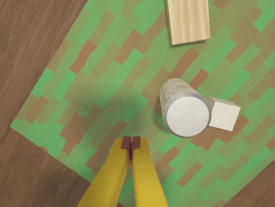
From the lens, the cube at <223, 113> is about 304 millimetres away.
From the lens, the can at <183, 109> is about 211 millimetres away.
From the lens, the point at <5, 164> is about 407 millimetres away.
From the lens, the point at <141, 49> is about 329 millimetres away.
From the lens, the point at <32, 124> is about 378 millimetres away.
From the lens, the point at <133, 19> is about 319 millimetres away.
